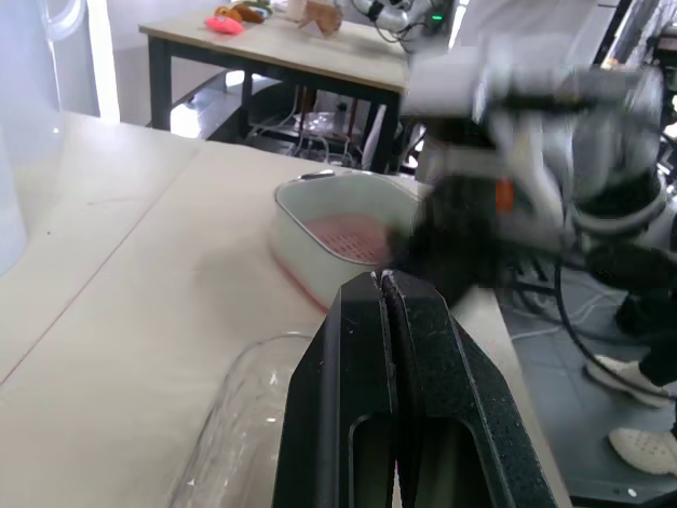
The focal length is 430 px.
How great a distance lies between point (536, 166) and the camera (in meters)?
0.18

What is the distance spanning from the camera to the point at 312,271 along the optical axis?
1.204 feet

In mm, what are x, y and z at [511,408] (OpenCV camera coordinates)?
(25, 22, 61)

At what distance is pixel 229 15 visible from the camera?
1.37 m

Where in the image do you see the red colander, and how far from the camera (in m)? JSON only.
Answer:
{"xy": [346, 235], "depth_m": 0.460}

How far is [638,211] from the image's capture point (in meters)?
0.29

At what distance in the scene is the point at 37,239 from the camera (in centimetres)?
39.9

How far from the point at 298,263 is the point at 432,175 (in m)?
0.20

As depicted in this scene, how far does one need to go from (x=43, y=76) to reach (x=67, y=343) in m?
0.35

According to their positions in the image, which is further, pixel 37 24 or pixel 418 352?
pixel 37 24

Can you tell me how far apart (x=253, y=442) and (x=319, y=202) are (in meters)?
0.27

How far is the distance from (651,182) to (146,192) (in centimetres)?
49.0

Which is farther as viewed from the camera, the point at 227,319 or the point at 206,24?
the point at 206,24

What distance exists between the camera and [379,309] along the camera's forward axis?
74 mm

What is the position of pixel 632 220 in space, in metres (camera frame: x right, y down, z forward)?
(0.208, -0.024, 0.296)

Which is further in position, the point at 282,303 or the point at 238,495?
the point at 282,303

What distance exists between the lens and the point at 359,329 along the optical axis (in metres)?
0.07

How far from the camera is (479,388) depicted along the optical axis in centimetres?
6.1
